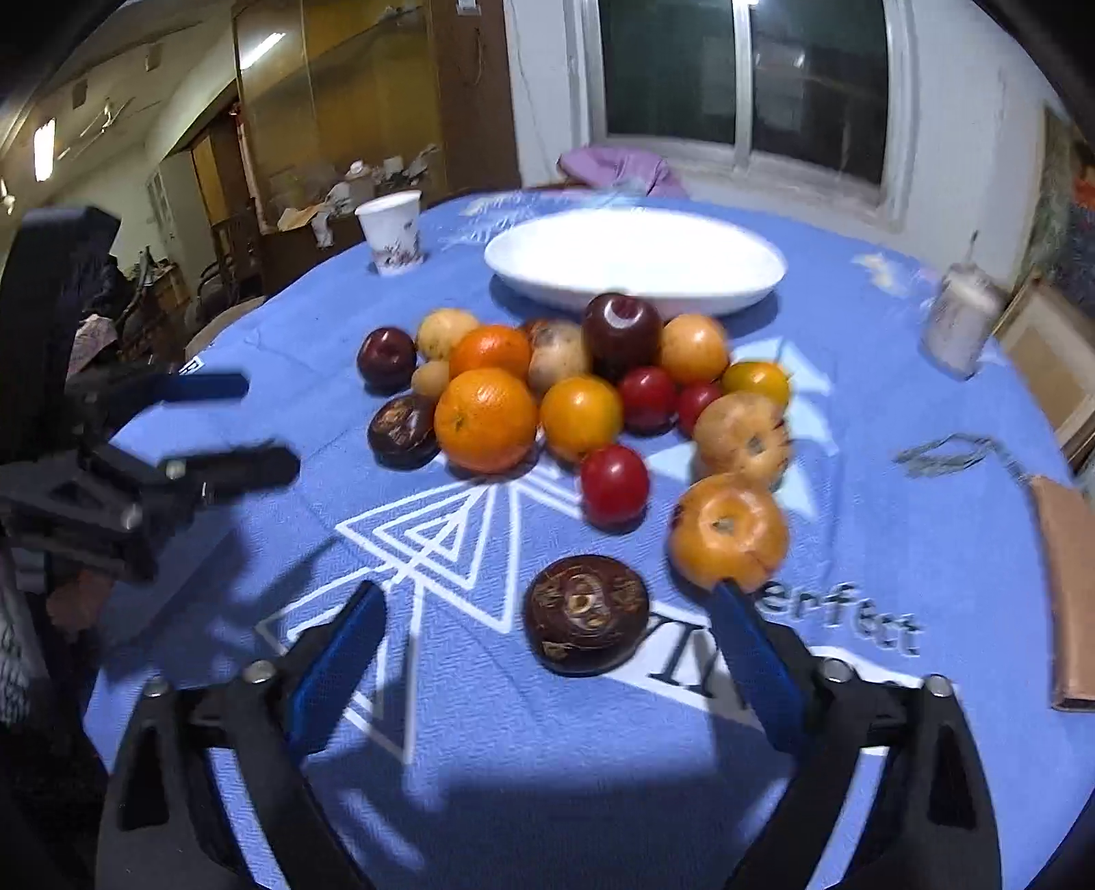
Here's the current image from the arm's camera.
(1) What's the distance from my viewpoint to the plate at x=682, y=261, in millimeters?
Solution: Maybe 359 millimeters.
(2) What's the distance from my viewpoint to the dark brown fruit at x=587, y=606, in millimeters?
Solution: Maybe 126 millimeters.
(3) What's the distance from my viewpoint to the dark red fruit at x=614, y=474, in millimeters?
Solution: Maybe 160 millimeters.
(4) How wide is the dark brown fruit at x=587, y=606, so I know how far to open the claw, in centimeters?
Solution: Looks like 4.0 centimeters.
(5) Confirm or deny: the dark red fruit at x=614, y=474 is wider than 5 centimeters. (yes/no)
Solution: No
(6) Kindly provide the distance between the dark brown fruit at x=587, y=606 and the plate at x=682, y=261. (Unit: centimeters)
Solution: The distance is about 35.5 centimeters.
